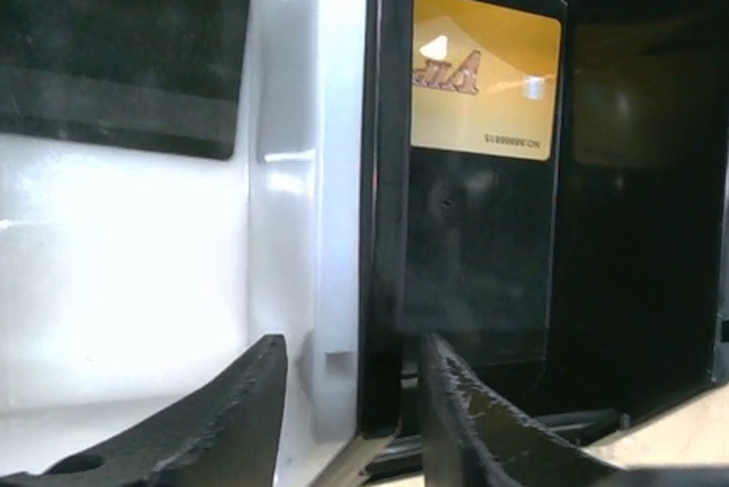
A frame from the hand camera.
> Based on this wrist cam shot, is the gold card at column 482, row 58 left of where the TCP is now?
No.
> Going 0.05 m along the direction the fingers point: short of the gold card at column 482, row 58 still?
Yes.
